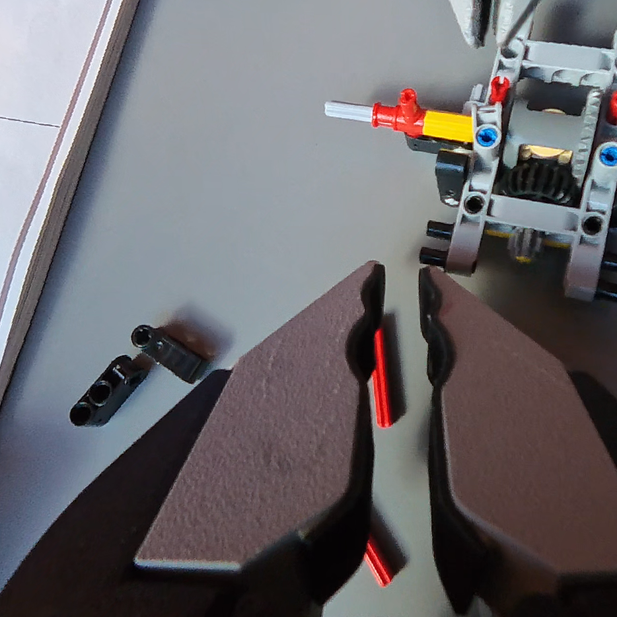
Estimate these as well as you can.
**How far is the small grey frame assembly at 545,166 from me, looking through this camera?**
Around 13.6 cm.

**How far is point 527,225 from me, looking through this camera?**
Around 13.6 cm.

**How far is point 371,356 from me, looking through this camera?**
Around 11.3 cm.

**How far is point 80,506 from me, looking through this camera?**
Around 7.8 cm.

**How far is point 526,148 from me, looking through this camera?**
Around 14.0 cm.

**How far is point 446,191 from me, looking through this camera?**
Around 14.8 cm.

